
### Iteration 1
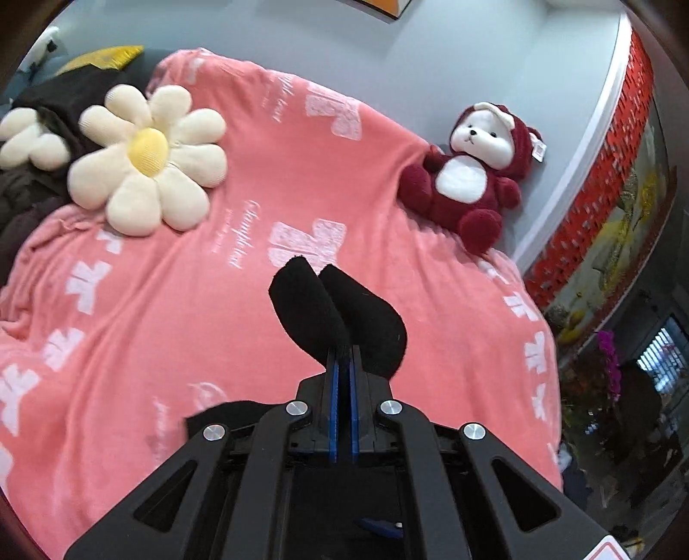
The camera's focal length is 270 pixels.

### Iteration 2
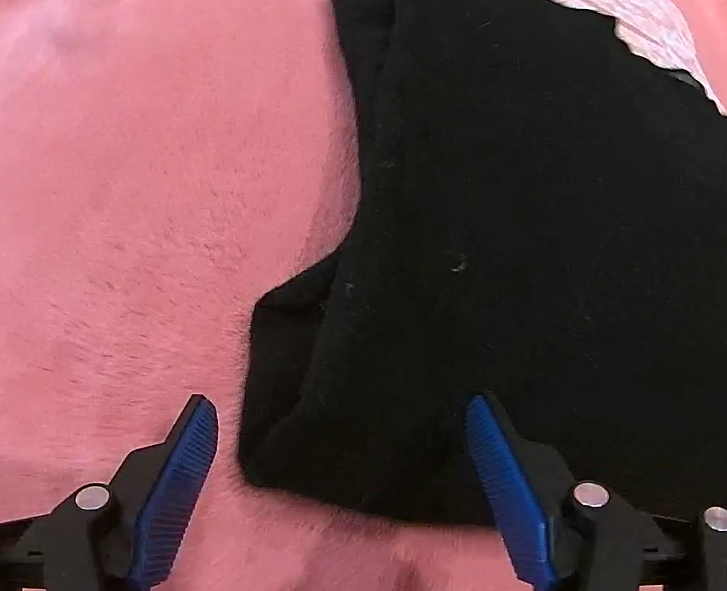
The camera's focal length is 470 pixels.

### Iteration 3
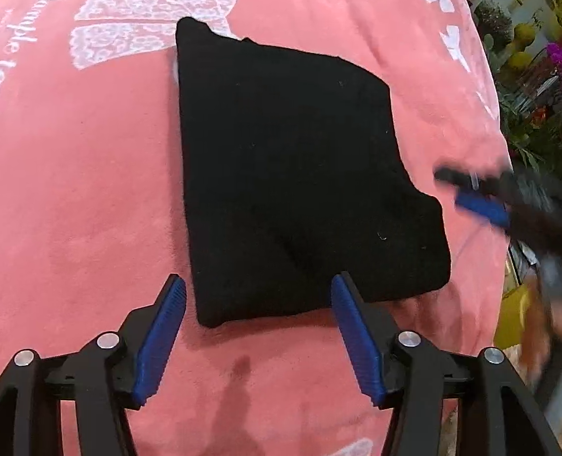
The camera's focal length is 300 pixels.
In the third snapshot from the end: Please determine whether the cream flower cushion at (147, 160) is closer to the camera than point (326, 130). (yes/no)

Yes.

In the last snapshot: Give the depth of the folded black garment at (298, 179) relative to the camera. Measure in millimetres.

233 millimeters, roughly.

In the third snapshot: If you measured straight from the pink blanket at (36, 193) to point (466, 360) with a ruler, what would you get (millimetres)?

Around 248 millimeters.

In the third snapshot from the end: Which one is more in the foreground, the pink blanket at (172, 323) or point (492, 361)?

The pink blanket at (172, 323) is nearer.

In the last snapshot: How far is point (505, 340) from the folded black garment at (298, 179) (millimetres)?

Straight line: 1322 millimeters.

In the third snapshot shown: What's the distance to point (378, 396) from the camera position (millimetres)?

Looks like 67 millimeters.

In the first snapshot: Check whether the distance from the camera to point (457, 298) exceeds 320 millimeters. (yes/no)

Yes.

